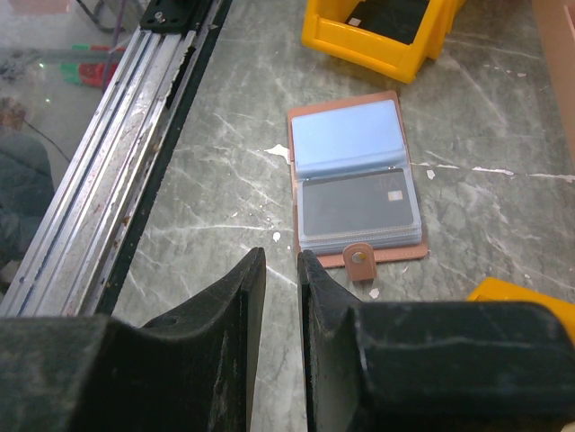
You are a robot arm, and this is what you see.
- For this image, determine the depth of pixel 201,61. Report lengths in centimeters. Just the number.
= 41
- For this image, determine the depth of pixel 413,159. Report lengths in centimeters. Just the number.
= 31
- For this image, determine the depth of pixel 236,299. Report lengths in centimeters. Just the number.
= 9
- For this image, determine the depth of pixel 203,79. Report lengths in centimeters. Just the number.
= 40
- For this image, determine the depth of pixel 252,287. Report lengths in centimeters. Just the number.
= 11
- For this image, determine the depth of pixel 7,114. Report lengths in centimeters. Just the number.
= 82
